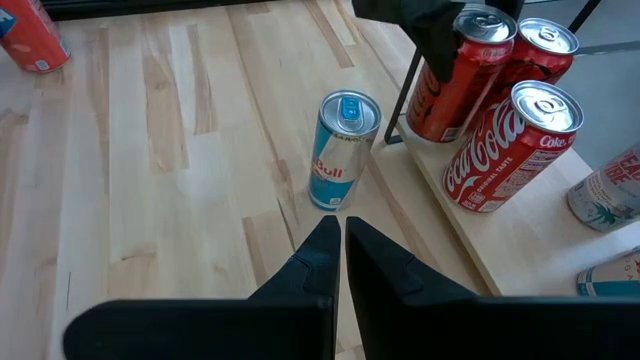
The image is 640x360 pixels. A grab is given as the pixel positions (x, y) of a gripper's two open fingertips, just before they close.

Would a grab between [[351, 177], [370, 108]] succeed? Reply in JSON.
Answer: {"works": true}

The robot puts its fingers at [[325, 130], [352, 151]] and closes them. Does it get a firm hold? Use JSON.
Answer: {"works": false, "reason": "too_narrow"}

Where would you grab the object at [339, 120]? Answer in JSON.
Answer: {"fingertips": [[305, 126], [384, 145]]}

